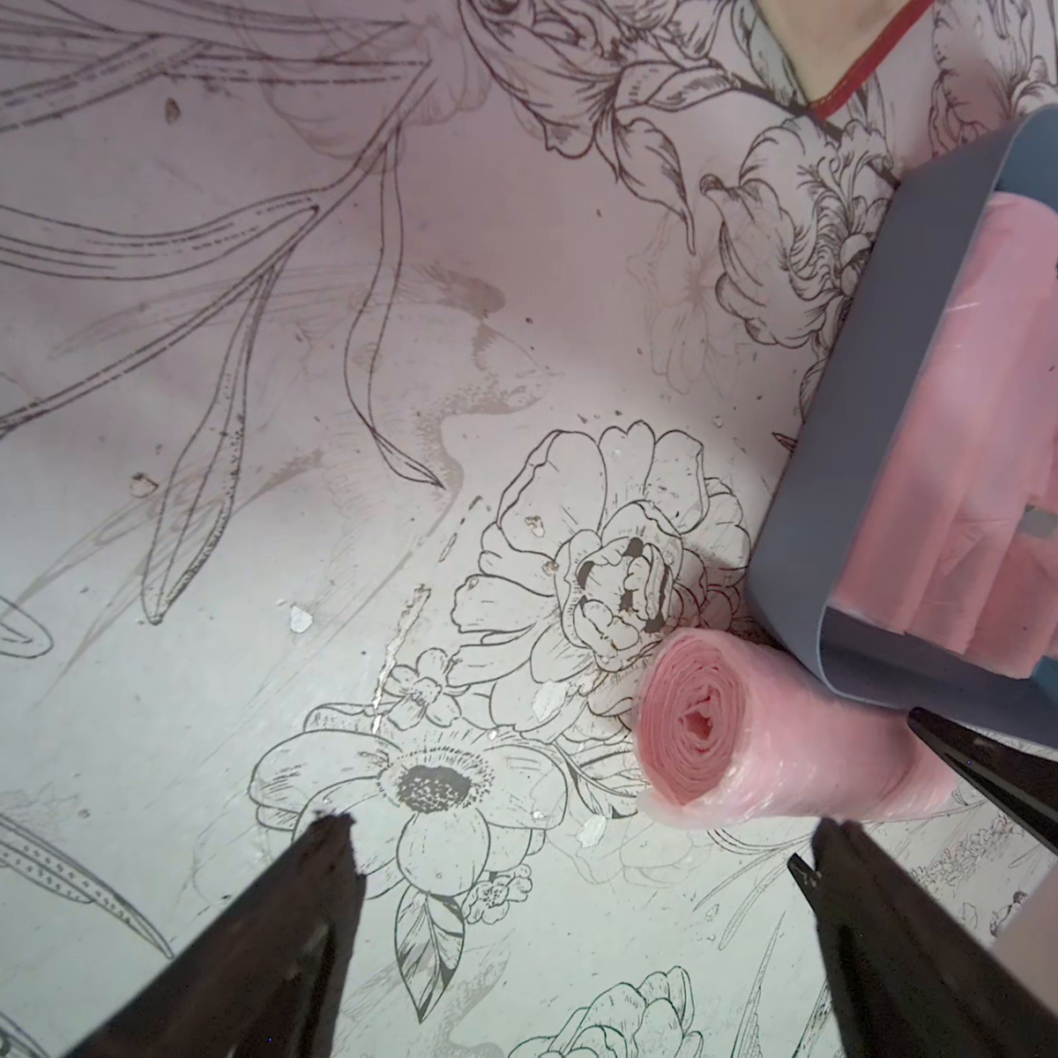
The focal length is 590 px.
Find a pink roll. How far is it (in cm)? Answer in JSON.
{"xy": [751, 743], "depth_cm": 17.0}
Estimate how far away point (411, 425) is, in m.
0.152
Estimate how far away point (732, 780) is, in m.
0.170
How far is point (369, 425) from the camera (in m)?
0.148
